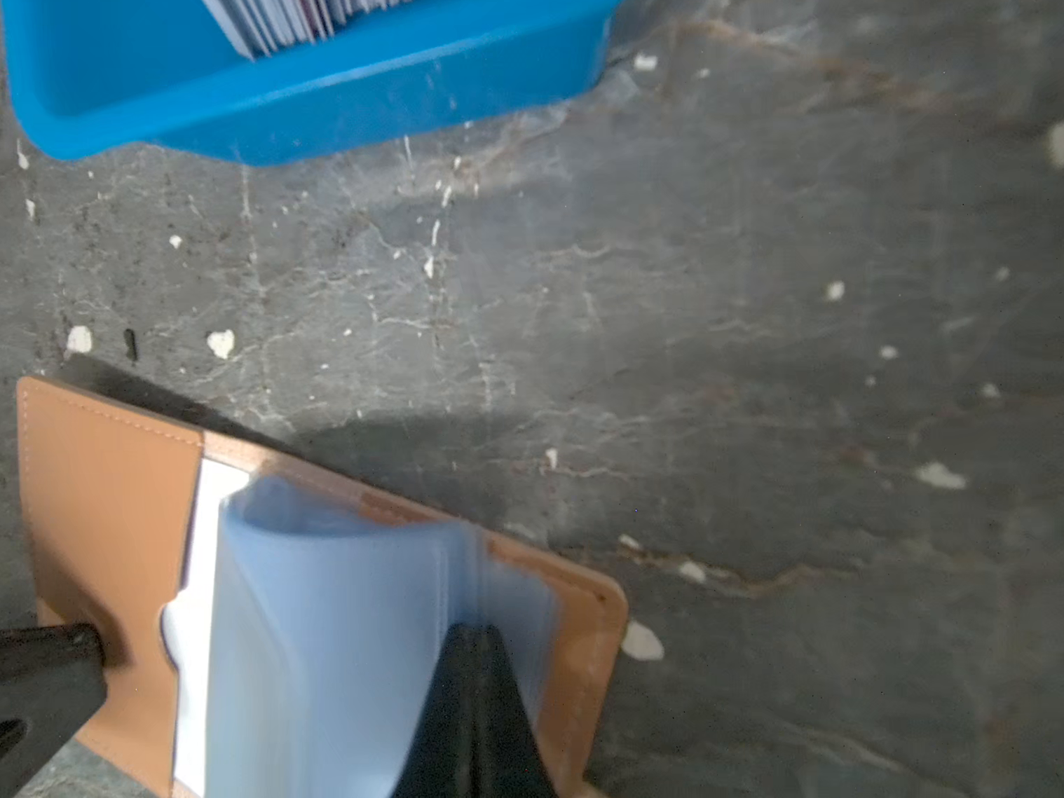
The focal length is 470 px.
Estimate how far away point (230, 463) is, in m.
0.116
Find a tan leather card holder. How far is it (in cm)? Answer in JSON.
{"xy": [108, 460], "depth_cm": 12.7}
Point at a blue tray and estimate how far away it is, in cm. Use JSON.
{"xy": [127, 66], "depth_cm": 8.1}
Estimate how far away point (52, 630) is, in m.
0.126
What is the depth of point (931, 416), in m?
0.075
